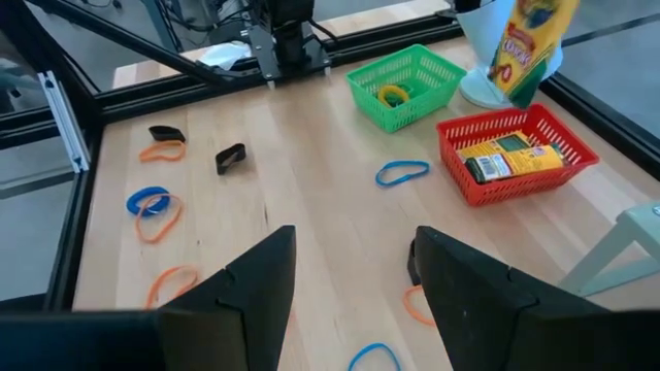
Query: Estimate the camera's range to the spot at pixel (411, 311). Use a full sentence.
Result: The depth of the spot at pixel (411, 311) is 0.341 m.
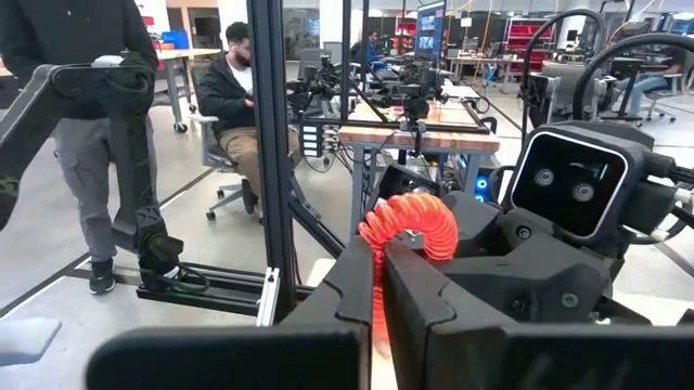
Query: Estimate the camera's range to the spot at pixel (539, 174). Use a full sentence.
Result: The depth of the spot at pixel (539, 174) is 0.173 m.
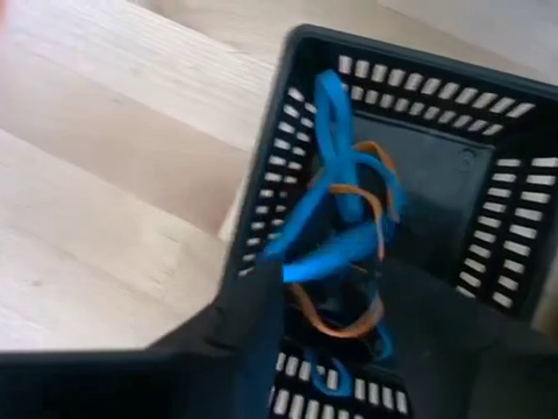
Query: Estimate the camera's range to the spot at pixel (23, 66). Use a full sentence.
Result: The depth of the spot at pixel (23, 66) is 0.217 m.
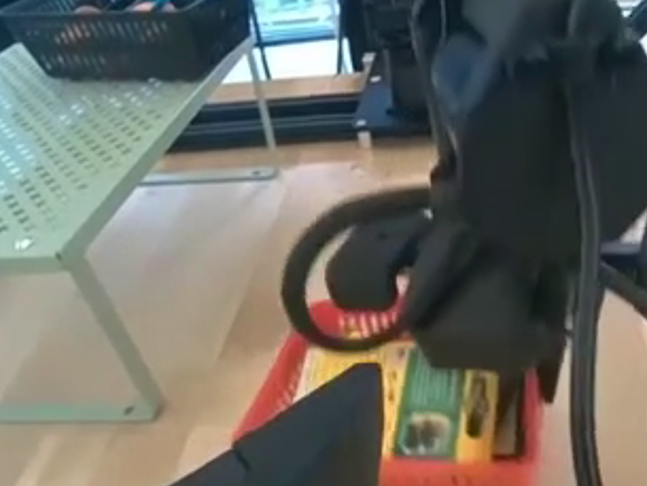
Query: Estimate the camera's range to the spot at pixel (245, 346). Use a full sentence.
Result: The depth of the spot at pixel (245, 346) is 0.489 m.
